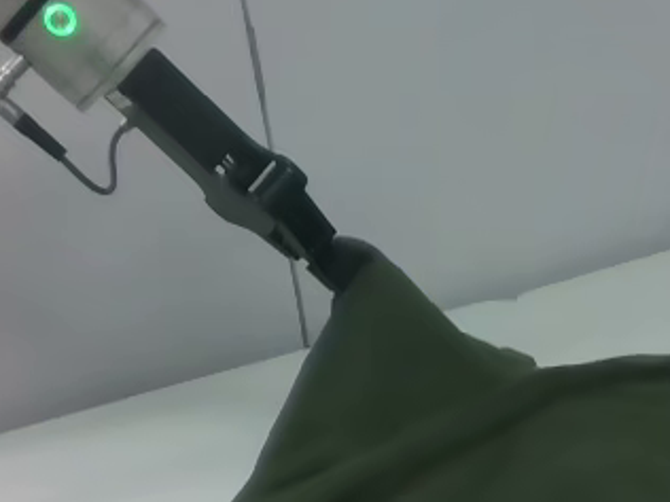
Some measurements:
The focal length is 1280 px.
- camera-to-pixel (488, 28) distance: 98.3 centimetres
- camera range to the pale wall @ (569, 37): 101.3 centimetres
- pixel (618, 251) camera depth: 105.0 centimetres
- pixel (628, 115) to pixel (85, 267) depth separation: 16.8 centimetres
